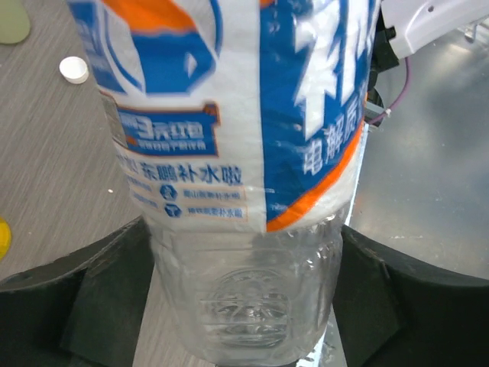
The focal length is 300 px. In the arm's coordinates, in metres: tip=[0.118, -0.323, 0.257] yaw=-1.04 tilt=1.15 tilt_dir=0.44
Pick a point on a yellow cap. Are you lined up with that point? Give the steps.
Yellow cap: pixel (5, 235)
Going straight down, the gripper lands at: (238, 221)
Gap right in the picture ≈ -0.207 m
Gap up in the picture ≈ 0.010 m, ignoring height (the point only appears below the landing spot because of the viewpoint)
Picture right, in the arm's axes = (cos(yaw), sin(yaw)) = (cos(-1.04), sin(-1.04)) = (0.506, -0.862)
Picture up, in the arm's axes = (-sin(yaw), cos(yaw)) = (0.862, 0.506)
Move = gap right × picture right + gap up × picture up = -0.207 × (0.506, -0.862) + 0.010 × (0.862, 0.506) = (-0.096, 0.183) m
Target = tip + move = (0.118, -0.323) + (-0.096, 0.183) = (0.022, -0.140) m
Distance to move = √((-0.096)² + 0.183²) = 0.207 m
Lined up (within 0.02 m)? 0.207 ≥ 0.02, so no
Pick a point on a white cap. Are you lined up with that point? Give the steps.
White cap: pixel (73, 68)
Going straight down, the gripper lands at: (238, 221)
Gap right in the picture ≈ -0.167 m
Gap up in the picture ≈ 0.216 m
Picture right, in the arm's axes = (cos(yaw), sin(yaw)) = (cos(-1.04), sin(-1.04)) = (0.506, -0.862)
Picture up, in the arm's axes = (-sin(yaw), cos(yaw)) = (0.862, 0.506)
Move = gap right × picture right + gap up × picture up = -0.167 × (0.506, -0.862) + 0.216 × (0.862, 0.506) = (0.102, 0.253) m
Target = tip + move = (0.118, -0.323) + (0.102, 0.253) = (0.220, -0.070) m
Distance to move = √(0.102² + 0.253²) = 0.273 m
Lined up (within 0.02 m)? 0.273 ≥ 0.02, so no
